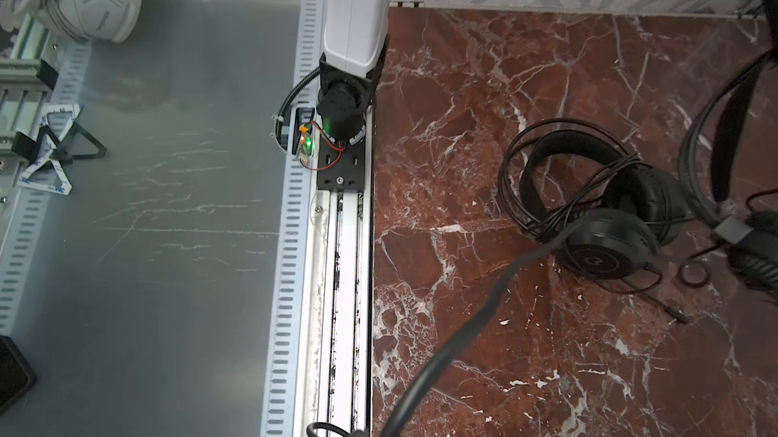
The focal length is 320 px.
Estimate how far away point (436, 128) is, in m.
0.514
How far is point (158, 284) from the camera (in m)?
0.440
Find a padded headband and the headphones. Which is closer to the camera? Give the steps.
Padded headband: at (575, 143), depth ≈ 46.7 cm
Headphones: at (639, 214), depth ≈ 39.9 cm
Depths: 39.9 < 46.7
Closer to the camera: headphones
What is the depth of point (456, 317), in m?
0.440
